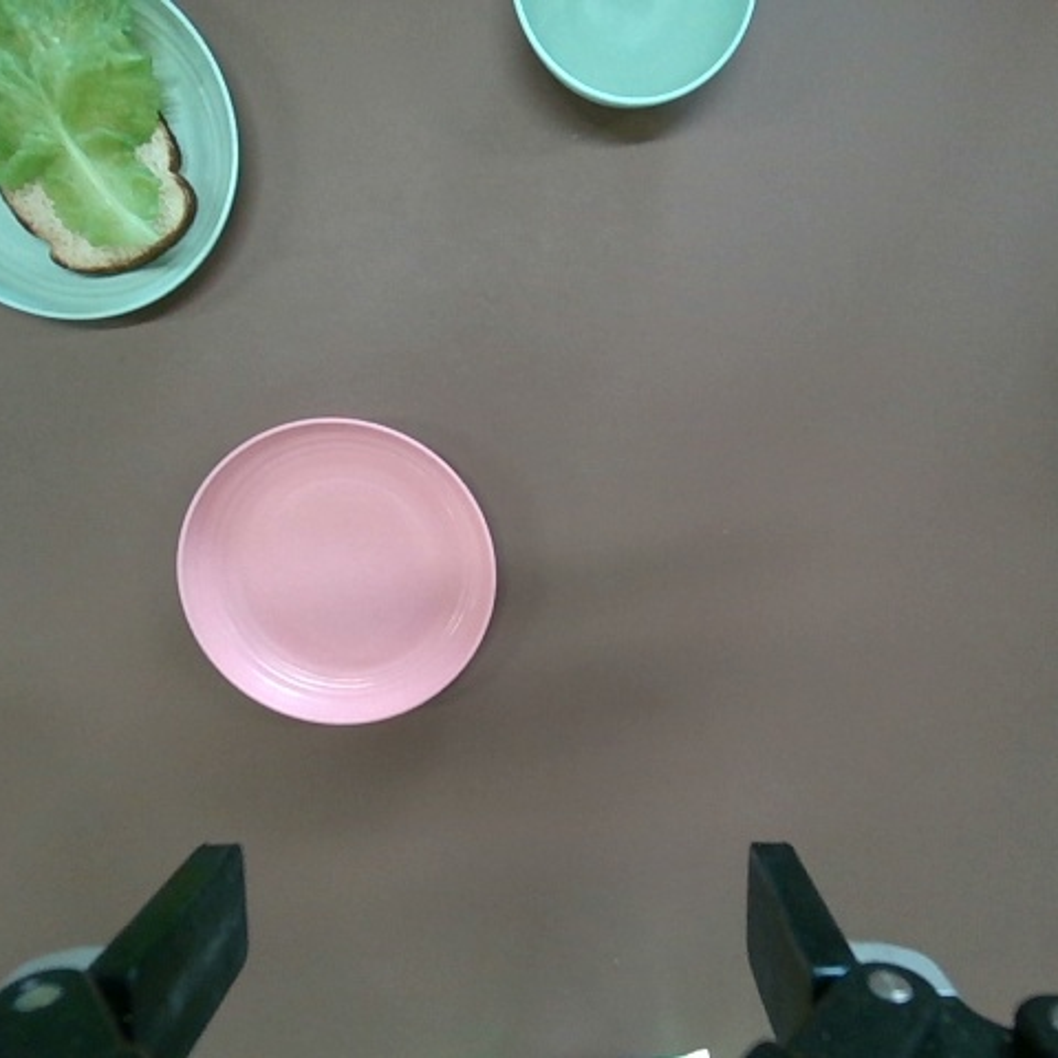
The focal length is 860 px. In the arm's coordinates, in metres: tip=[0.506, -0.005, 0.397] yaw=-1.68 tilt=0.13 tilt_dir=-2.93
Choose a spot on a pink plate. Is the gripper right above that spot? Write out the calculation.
Pink plate: pixel (338, 571)
Spot straight below the gripper: (510, 502)
Offset right in the picture ≈ -0.115 m
Offset up in the picture ≈ -0.043 m
Picture right, in the arm's axes = (cos(yaw), sin(yaw)) = (cos(-1.68), sin(-1.68)) = (-0.109, -0.994)
Picture up, in the arm's axes = (-sin(yaw), cos(yaw)) = (0.994, -0.109)
Move = offset right × picture right + offset up × picture up = -0.115 × (-0.109, -0.994) + (-0.043) × (0.994, -0.109) = (-0.030, 0.119) m
Target = tip + move = (0.506, -0.005) + (-0.030, 0.119) = (0.476, 0.114) m
Distance to move = √((-0.030)² + 0.119²) = 0.123 m
Lined up (within 0.02 m)? 0.123 ≥ 0.02, so no
